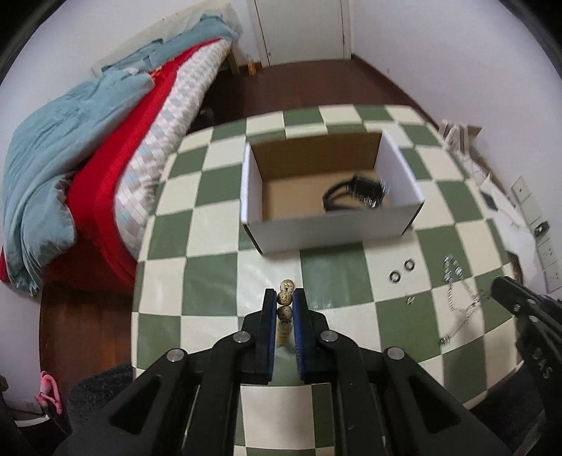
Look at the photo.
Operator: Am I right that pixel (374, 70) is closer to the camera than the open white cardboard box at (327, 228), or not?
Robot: no
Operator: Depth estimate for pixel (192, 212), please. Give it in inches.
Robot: 12 inches
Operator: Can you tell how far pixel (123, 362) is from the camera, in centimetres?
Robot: 59 centimetres
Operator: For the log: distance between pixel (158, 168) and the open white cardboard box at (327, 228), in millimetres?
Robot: 395 millimetres
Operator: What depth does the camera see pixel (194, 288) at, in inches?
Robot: 9 inches
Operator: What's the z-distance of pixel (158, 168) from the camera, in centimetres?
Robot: 40 centimetres
